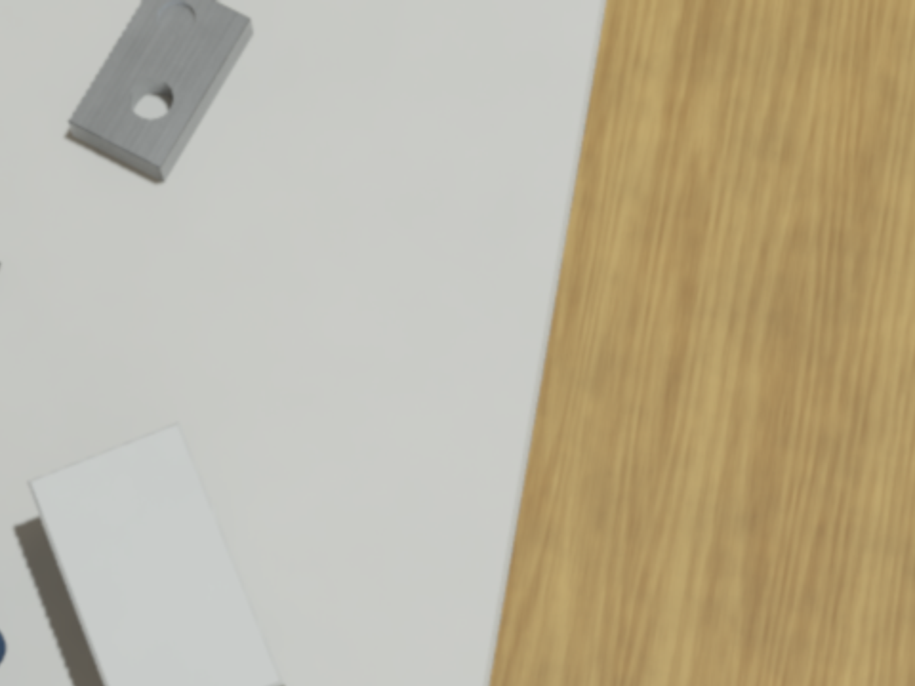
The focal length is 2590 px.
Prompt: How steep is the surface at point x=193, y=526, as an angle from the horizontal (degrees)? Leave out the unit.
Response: 0

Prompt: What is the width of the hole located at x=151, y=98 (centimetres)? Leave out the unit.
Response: 1.7

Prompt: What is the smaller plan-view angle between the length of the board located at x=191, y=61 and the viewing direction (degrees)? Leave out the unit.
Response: 27

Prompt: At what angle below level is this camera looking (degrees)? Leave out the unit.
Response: 73

